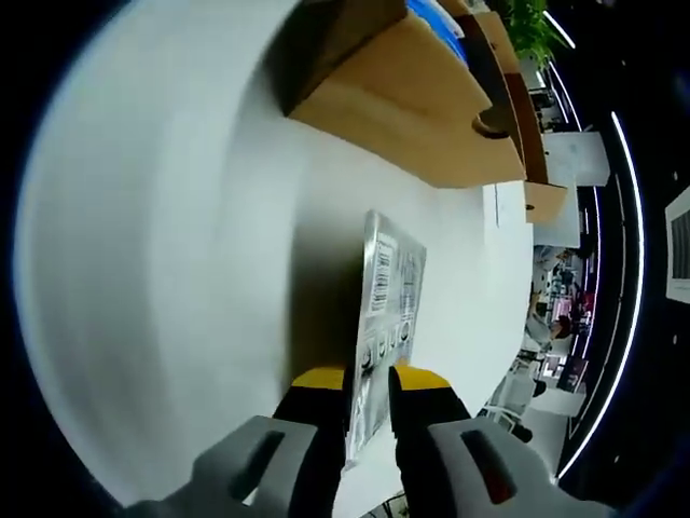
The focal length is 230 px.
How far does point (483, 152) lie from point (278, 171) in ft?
0.41

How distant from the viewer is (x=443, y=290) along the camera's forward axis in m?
0.23

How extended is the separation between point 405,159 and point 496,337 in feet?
1.41

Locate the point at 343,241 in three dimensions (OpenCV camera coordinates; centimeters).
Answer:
(-1.1, -1.5, 14.0)

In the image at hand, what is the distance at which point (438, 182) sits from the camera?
185 mm

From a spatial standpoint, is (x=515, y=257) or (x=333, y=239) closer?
(x=333, y=239)

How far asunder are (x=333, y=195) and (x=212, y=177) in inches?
2.83

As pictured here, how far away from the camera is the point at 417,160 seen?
15.0cm

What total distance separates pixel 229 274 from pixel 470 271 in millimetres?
270

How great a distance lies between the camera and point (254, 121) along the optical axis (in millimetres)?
96

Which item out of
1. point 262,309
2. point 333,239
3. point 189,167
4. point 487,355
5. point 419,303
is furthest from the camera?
point 487,355

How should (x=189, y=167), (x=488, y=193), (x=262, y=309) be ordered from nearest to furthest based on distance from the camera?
(x=189, y=167) < (x=262, y=309) < (x=488, y=193)

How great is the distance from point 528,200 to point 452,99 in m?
0.15

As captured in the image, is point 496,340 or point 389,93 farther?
point 496,340

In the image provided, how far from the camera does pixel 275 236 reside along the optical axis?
11.2 centimetres

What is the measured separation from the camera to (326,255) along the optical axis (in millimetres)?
133

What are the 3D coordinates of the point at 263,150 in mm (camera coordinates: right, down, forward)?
(-52, -61, 102)

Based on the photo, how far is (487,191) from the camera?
0.31 meters

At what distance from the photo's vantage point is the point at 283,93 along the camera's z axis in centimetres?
10.3

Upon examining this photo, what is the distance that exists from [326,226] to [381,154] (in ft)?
0.23

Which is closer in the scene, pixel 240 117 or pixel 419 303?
pixel 240 117

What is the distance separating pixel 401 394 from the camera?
8.1 cm

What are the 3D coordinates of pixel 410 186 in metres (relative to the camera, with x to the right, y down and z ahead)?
(0.041, -0.066, 0.180)
